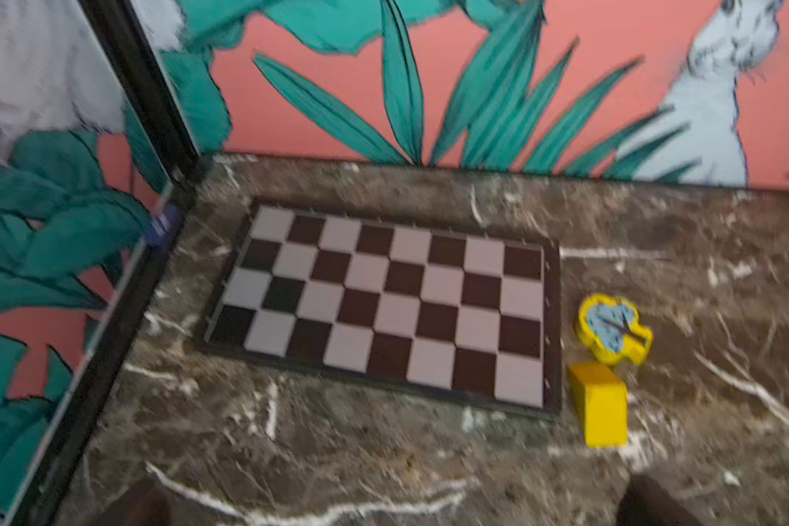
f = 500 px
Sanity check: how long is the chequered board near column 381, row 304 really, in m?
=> 0.277
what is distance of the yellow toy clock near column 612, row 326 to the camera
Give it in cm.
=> 40.0
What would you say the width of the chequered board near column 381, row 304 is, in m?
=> 0.135
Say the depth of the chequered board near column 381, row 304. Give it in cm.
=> 40.1
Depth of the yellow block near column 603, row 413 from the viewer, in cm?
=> 35.7
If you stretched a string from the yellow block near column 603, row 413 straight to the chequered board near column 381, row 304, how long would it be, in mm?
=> 179
